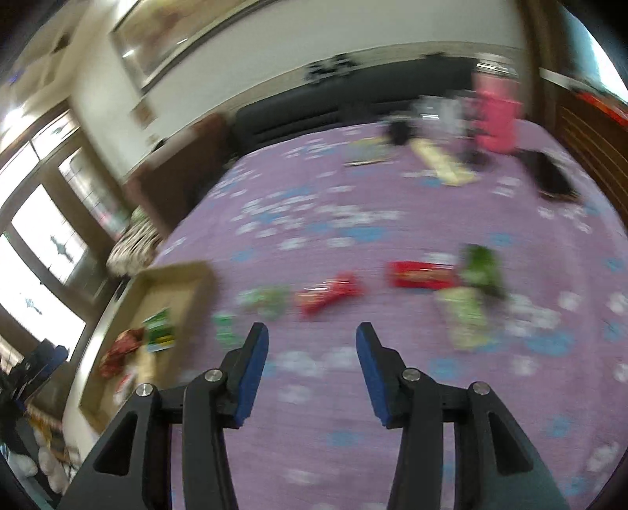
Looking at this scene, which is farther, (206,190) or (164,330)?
(206,190)

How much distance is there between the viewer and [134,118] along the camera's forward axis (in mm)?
1665

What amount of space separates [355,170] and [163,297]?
406 millimetres

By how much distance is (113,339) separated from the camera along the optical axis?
0.986ft

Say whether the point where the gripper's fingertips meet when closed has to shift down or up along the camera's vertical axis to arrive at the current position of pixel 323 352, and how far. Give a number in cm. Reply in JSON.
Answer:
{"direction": "down", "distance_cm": 4.4}

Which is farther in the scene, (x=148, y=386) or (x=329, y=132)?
(x=329, y=132)

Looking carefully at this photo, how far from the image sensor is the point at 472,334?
0.523 feet

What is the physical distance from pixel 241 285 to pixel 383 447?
0.841ft

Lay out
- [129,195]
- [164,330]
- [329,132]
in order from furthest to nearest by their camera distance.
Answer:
[129,195] → [329,132] → [164,330]

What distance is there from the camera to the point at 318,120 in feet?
4.139

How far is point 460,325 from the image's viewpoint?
17.2cm

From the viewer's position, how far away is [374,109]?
43.79 inches

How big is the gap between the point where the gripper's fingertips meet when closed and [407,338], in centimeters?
10.6

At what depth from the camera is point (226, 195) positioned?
0.541 metres

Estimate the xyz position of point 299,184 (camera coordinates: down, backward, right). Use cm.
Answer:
(-15.4, -44.1, -2.6)

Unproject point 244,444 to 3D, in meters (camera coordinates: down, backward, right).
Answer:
(0.164, -0.170, -0.063)

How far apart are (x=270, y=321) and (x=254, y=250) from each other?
0.435 ft

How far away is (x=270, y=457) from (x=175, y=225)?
1475 mm

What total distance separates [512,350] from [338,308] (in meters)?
0.174

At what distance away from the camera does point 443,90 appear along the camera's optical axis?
914 millimetres

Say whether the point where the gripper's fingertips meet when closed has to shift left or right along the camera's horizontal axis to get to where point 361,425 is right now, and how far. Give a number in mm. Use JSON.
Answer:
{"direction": "right", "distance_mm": 37}

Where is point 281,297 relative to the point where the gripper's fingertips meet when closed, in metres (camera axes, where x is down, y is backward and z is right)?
(0.001, -0.146, -0.038)

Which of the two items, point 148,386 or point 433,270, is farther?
point 433,270

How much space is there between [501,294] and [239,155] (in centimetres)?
172.2

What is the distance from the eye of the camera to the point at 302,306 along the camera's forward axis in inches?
9.59

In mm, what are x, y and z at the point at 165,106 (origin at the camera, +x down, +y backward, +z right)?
(-1479, -1558, -1369)

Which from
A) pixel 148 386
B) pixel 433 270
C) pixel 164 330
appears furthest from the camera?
pixel 164 330
